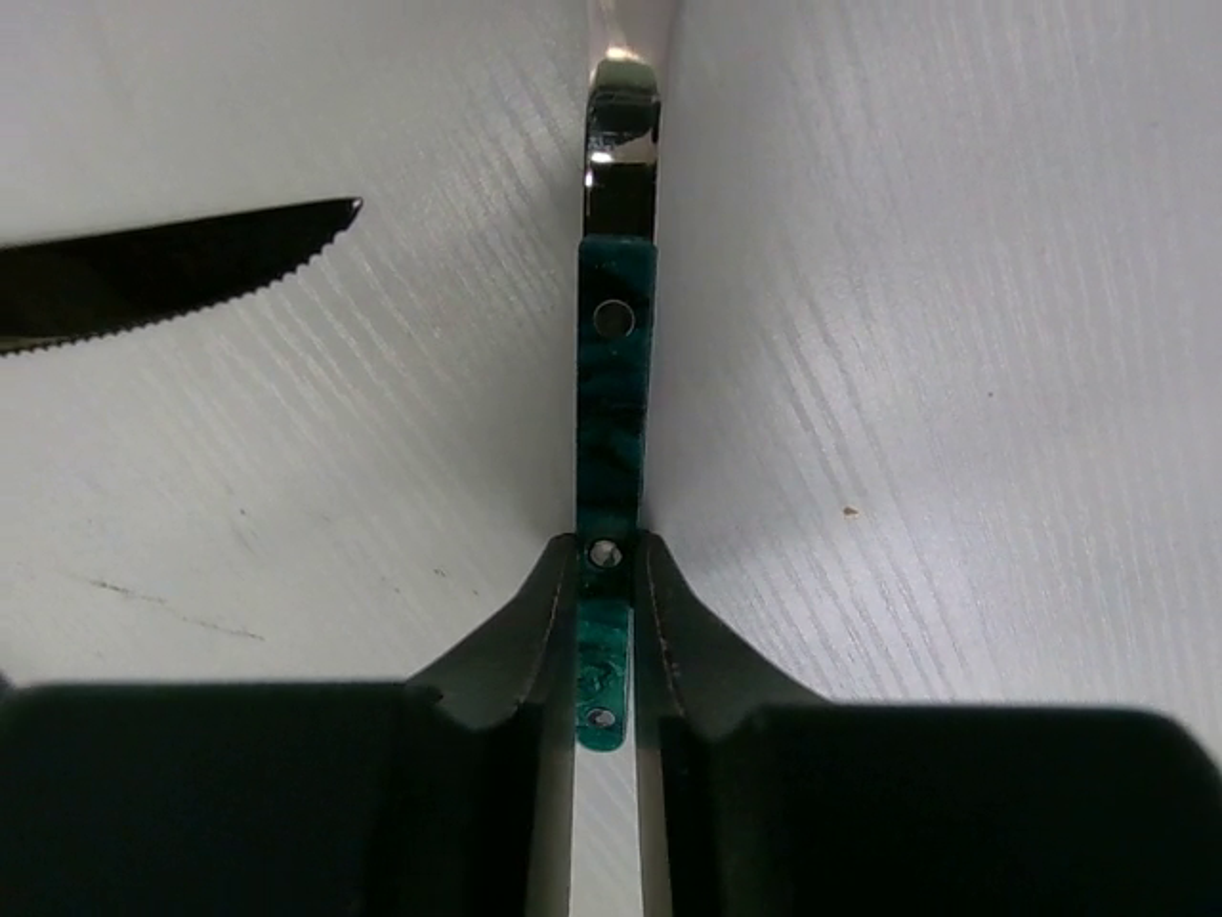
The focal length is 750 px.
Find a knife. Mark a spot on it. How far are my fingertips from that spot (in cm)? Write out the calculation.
Where the fingertips would meet: at (606, 556), depth ≈ 14.9 cm
Knife: at (69, 291), depth ≈ 13.4 cm
Ahead = object depth − fingertip depth = 13.4 − 14.9 = -1.5 cm
Right of the fingertips ≈ -9.7 cm
Down from the fingertips ≈ -5.0 cm
Straight-line distance = √(ahead² + right² + down²) = √((-1.5)² + (-9.7)² + (-5.0)²) = 11.0 cm
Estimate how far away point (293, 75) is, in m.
0.115
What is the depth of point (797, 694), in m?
0.077
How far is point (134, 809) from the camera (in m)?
0.031
